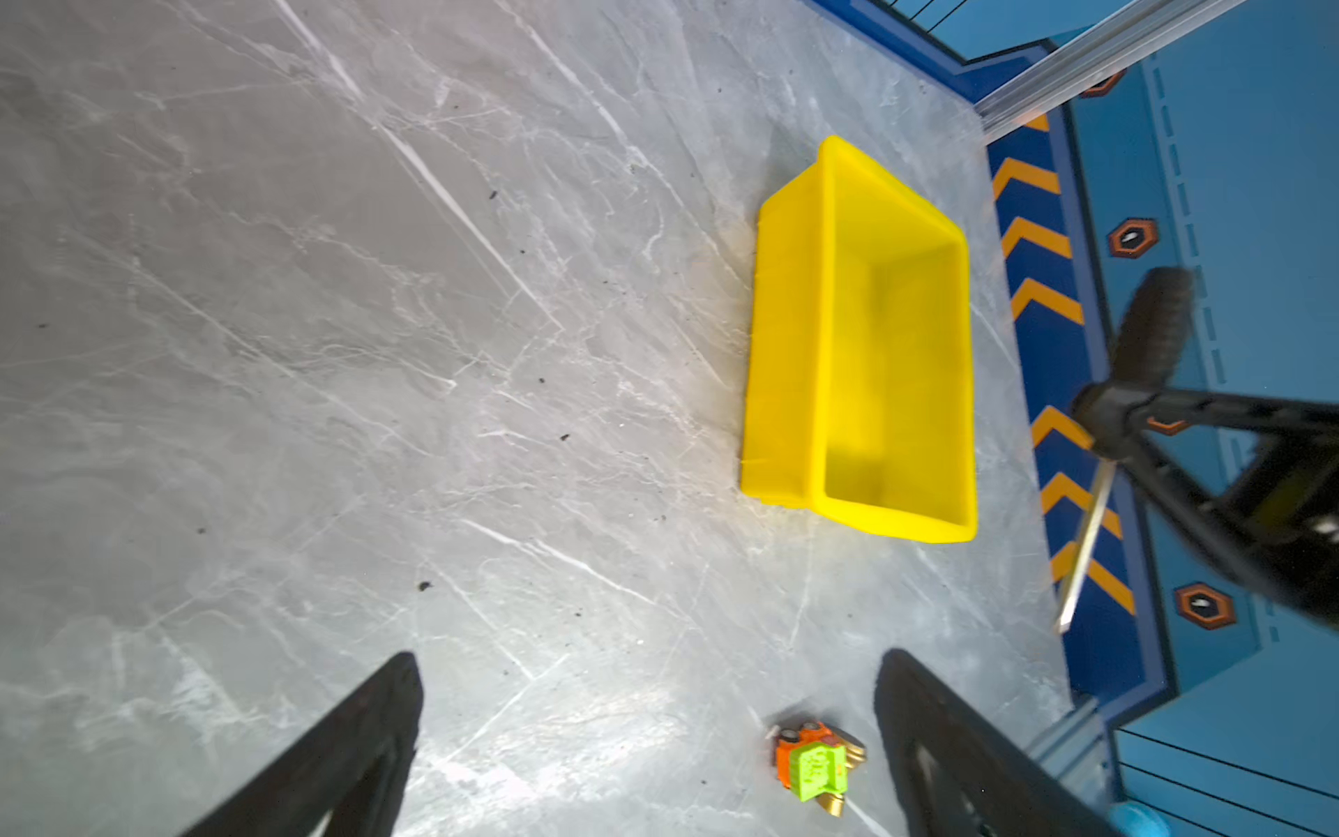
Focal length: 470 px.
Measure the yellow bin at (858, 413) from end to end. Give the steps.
Real span ≈ 23.6 cm
Endpoints: (856, 528), (882, 168)
Span in pixels = √((882 − 856)² + (528 − 168)²) = 361 px
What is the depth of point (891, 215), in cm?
35.4
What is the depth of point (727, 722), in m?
0.303
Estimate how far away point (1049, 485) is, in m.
0.624
